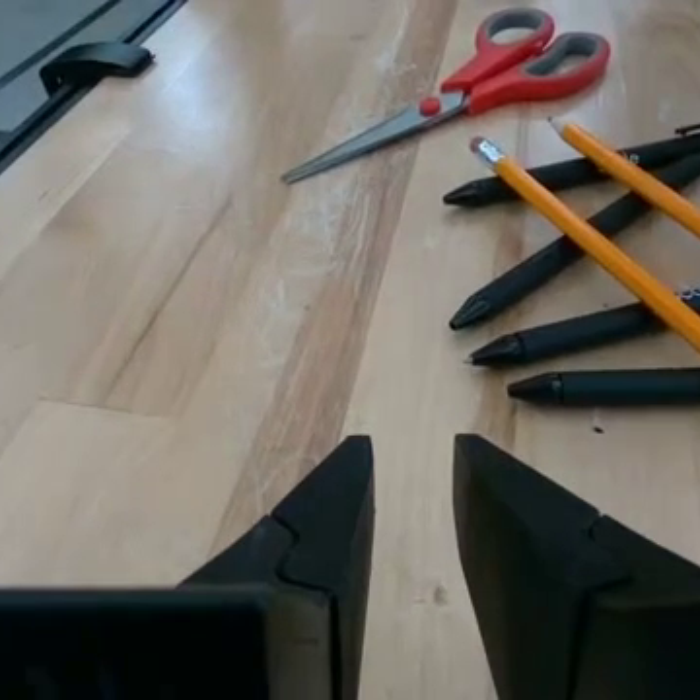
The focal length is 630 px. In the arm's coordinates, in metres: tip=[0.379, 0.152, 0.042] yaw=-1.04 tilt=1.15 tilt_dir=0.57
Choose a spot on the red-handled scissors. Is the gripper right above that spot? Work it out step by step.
Red-handled scissors: at (483, 80)
Spot straight below the gripper: (413, 587)
Gap right in the picture ~ 0.048 m
Gap up in the picture ~ 0.241 m
Picture right, in the arm's axes = (cos(yaw), sin(yaw)) = (cos(-1.04), sin(-1.04)) = (0.506, -0.862)
Picture up, in the arm's axes = (-sin(yaw), cos(yaw)) = (0.862, 0.506)
Move = gap right * picture right + gap up * picture up = 0.048 * (0.506, -0.862) + 0.241 * (0.862, 0.506) = (0.232, 0.081) m
Target = tip + move = (0.379, 0.152) + (0.232, 0.081) = (0.611, 0.233) m
Length of the move = sqrt(0.232**2 + 0.081**2) = 0.246 m
Lined up (within 0.02 m)? 0.246 >= 0.02, so no
